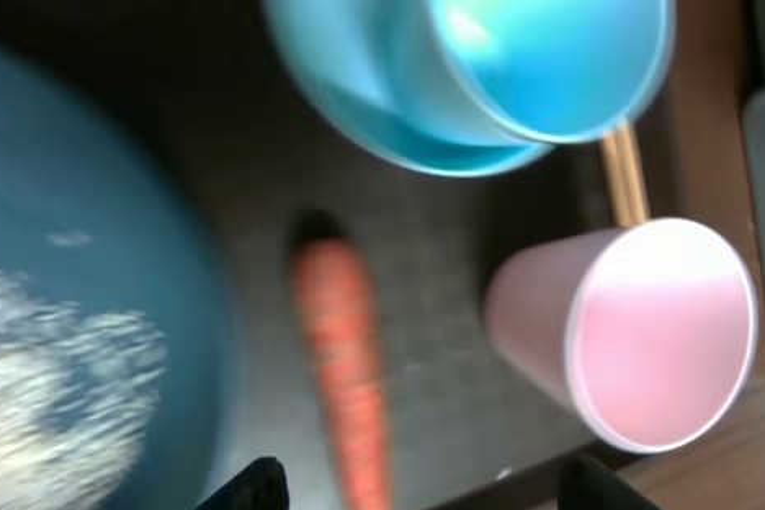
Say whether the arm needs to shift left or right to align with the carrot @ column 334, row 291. left
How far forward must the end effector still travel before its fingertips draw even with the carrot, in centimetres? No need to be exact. 10cm
